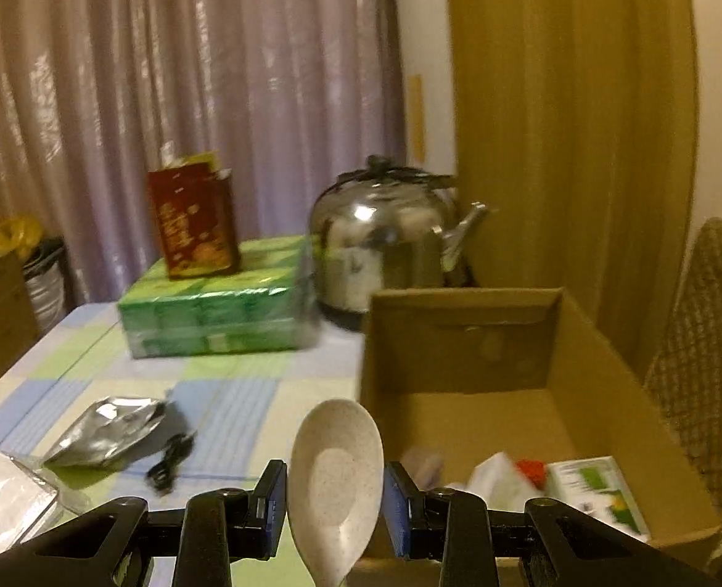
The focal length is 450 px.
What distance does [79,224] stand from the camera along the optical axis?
154.6cm

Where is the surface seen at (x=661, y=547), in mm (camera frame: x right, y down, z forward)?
(154, 118, 168)

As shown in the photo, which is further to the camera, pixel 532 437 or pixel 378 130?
pixel 378 130

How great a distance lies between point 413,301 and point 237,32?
1363 mm

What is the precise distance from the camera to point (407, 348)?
498 millimetres

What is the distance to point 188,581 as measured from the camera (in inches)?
2.13

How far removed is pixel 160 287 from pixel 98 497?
33.4cm

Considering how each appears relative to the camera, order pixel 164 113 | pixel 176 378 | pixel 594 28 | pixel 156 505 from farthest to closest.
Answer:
pixel 164 113 > pixel 594 28 > pixel 176 378 > pixel 156 505

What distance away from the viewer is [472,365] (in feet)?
1.638

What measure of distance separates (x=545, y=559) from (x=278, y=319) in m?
0.558

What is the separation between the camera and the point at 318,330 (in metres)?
0.680

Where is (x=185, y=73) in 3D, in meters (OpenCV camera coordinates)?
(-0.587, -0.789, 1.399)

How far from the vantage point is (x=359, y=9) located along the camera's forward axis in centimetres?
132.3

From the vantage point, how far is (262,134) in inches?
59.80

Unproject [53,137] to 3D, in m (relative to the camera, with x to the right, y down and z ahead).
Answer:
(-1.162, -0.656, 1.436)

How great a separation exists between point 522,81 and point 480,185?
0.197 m

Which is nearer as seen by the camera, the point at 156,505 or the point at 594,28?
the point at 156,505

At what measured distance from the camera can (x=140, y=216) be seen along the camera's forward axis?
4.988 feet

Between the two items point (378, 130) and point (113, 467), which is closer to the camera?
point (113, 467)

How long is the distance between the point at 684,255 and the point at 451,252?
553mm

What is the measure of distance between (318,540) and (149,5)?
172.5cm

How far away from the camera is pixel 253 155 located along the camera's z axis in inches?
61.15

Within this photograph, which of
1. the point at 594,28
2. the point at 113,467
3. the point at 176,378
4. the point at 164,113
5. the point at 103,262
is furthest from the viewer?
the point at 103,262
